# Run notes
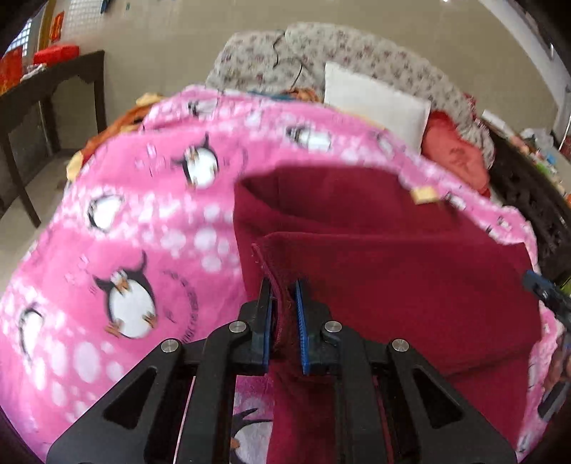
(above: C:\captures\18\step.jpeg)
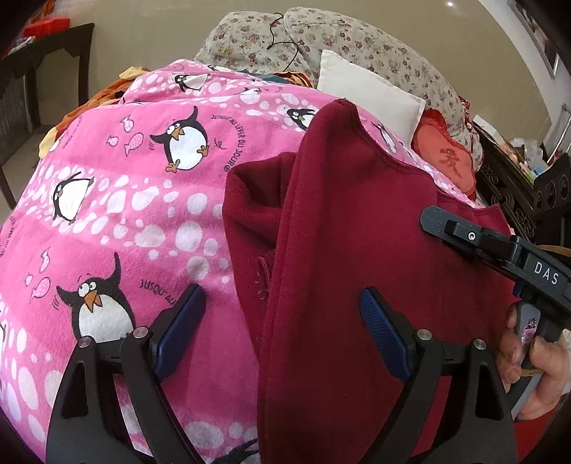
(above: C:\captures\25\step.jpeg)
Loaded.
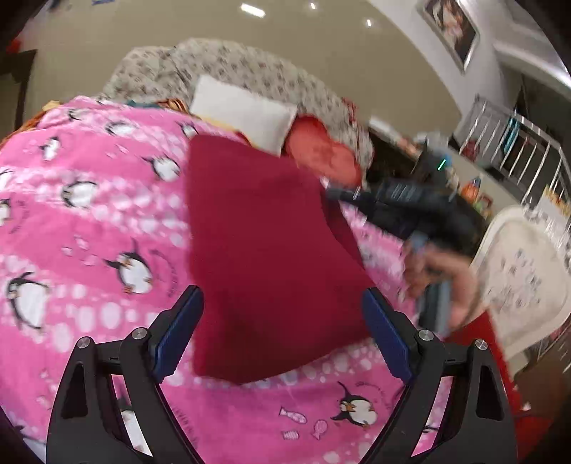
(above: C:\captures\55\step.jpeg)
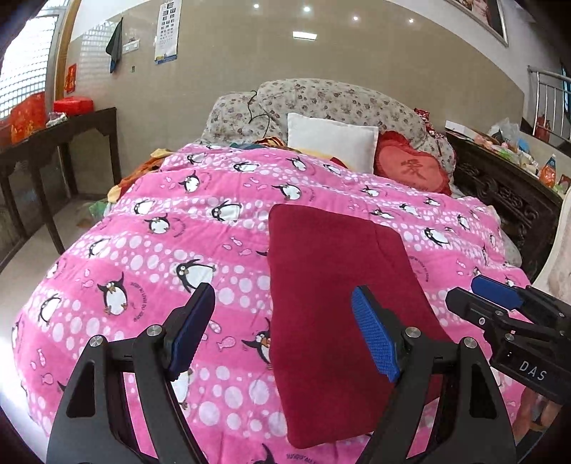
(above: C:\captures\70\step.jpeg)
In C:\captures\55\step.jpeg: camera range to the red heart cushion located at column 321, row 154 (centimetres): 91.0
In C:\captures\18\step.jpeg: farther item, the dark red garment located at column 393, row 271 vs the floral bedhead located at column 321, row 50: floral bedhead
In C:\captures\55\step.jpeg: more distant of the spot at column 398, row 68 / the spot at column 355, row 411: spot at column 398, row 68
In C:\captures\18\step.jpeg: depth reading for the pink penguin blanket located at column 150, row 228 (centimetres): 15.0
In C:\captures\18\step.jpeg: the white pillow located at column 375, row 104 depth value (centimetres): 57.4
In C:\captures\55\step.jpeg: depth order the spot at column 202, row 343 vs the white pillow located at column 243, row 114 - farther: white pillow located at column 243, row 114
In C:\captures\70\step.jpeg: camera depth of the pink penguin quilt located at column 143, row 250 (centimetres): 25.6
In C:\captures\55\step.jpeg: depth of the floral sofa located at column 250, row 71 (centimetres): 73.5
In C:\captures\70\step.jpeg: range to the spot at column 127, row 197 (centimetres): 39.4
